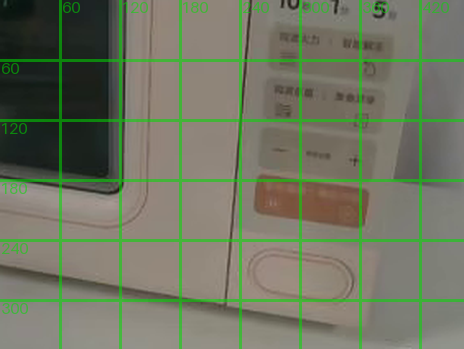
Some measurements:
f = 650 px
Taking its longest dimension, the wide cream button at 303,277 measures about 5.8 cm.
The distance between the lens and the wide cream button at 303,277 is 35.7 cm.
